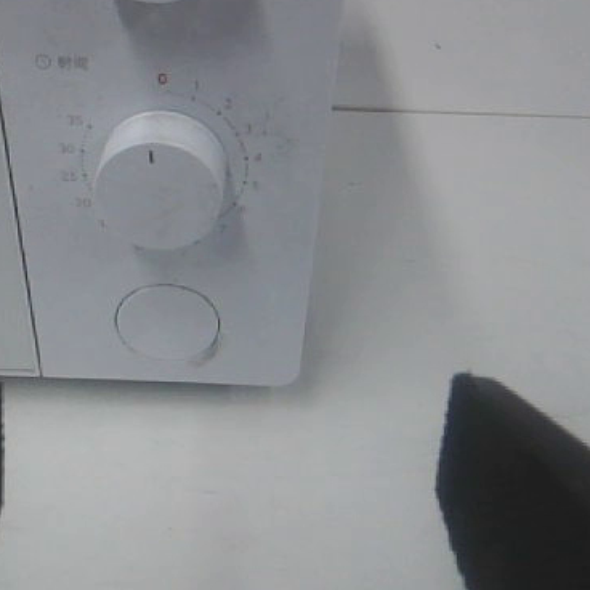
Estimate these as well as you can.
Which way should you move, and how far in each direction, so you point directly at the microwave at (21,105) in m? 0.055 to the left; 0.023 up
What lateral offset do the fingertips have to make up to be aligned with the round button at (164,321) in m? 0.017 to the left
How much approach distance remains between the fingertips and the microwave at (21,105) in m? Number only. 0.124
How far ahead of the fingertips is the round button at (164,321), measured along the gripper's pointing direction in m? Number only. 0.141
